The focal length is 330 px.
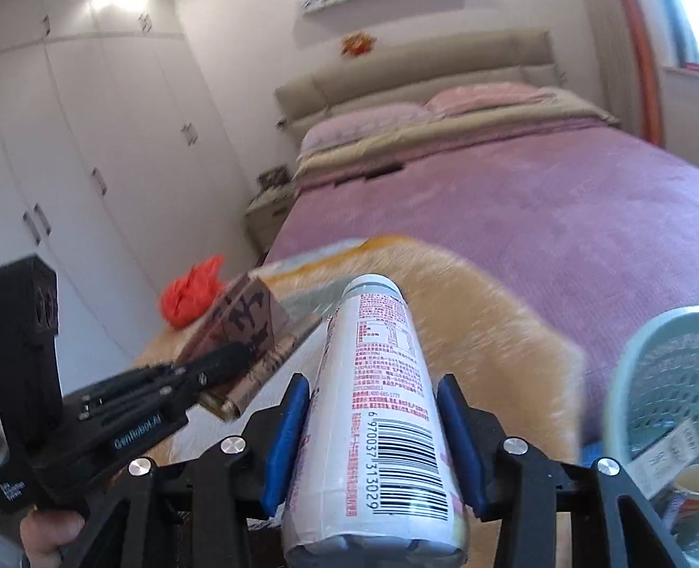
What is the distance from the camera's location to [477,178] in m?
1.03

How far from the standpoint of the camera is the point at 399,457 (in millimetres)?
75

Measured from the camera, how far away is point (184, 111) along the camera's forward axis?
171.9 centimetres

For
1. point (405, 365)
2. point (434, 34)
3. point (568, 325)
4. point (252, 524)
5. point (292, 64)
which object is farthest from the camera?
point (292, 64)

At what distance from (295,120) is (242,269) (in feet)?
3.48

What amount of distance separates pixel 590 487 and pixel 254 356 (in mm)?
196

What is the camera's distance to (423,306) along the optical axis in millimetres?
310

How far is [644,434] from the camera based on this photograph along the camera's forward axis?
252mm

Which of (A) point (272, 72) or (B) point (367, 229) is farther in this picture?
(A) point (272, 72)

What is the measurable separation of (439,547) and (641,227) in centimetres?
85.2

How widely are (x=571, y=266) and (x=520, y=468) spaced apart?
626mm

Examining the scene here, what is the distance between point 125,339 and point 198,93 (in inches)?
70.18

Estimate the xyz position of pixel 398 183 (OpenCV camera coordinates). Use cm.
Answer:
(18.8, -39.9, 123.8)

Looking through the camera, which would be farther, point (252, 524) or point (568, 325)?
point (568, 325)

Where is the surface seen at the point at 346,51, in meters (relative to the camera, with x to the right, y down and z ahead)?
(-0.055, -1.551, 1.778)

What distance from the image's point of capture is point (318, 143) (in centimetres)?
157.2

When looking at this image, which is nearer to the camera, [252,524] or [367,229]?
[252,524]

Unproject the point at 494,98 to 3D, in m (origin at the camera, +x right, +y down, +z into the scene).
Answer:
(0.712, -0.969, 1.361)

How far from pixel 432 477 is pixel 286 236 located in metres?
1.17

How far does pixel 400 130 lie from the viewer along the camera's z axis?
1449 millimetres

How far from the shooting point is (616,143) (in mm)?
989

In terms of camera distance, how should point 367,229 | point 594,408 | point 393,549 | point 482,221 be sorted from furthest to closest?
1. point 367,229
2. point 482,221
3. point 594,408
4. point 393,549

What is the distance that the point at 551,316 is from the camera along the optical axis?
47.1 centimetres
